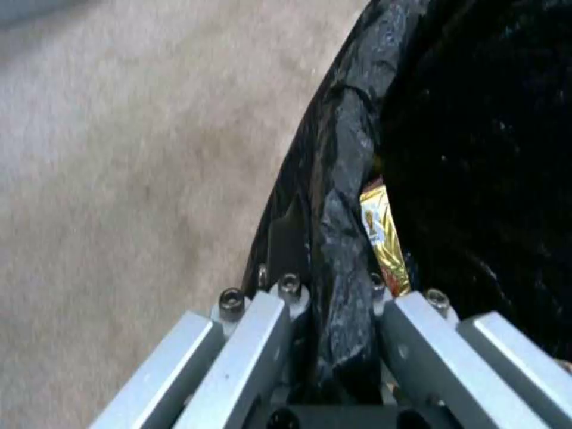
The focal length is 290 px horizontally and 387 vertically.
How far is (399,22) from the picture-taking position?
0.418ft

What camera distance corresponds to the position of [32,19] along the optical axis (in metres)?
0.393

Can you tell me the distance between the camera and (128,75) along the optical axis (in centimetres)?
41.6

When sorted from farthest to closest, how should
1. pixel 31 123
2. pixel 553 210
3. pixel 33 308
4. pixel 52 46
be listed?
pixel 52 46 → pixel 31 123 → pixel 33 308 → pixel 553 210

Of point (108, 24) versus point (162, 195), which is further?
point (108, 24)

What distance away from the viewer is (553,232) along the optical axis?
187 millimetres

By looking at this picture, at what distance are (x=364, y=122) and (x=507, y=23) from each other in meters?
0.107

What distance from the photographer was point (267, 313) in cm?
8.3

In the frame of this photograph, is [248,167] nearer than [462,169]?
No

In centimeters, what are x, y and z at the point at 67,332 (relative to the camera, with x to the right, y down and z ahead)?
(-23.3, 9.5, 30.9)

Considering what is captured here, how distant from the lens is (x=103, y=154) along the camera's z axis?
14.70 inches

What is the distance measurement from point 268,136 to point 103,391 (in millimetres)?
328

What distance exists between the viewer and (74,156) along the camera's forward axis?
36.1 cm

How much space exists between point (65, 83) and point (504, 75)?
0.479 meters

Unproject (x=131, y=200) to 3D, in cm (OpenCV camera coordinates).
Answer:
(-19.6, -1.3, 36.8)

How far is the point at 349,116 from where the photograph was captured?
11.3 cm

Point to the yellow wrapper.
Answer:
(384, 238)

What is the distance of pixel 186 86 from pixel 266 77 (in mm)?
135
